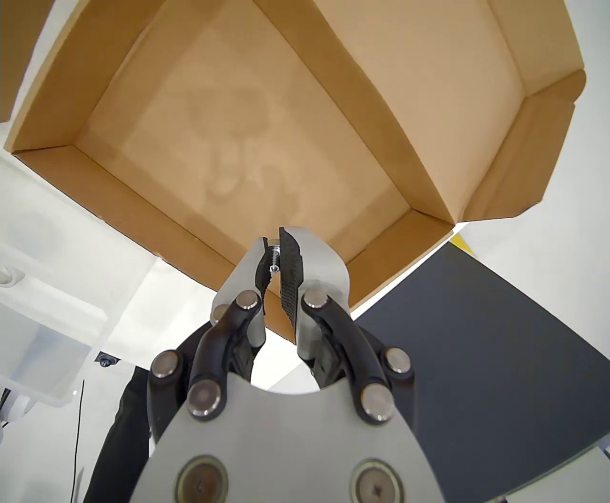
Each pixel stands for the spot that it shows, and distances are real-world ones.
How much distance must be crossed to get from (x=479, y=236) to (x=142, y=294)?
4.922 feet

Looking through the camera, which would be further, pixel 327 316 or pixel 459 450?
pixel 459 450

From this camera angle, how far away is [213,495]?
1.65 inches

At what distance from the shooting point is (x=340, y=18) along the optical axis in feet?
0.45

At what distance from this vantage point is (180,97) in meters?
0.20

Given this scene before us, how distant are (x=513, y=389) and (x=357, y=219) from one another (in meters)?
0.71

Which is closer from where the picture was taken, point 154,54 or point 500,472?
point 154,54

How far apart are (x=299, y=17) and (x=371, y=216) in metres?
0.19

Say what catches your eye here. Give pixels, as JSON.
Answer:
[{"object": "screw", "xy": [273, 258]}]

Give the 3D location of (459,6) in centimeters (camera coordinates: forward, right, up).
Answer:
(18.5, 15.7, 21.9)

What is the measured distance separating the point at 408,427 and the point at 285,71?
246mm

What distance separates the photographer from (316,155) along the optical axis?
233mm

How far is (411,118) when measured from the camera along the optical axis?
16.8 cm

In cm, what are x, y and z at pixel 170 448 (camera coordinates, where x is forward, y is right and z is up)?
(4.8, -2.6, -4.5)

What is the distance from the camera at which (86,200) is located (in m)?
0.18

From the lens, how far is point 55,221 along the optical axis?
0.24 metres

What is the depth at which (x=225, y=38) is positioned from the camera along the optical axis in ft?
0.60

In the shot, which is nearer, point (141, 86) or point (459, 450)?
point (141, 86)
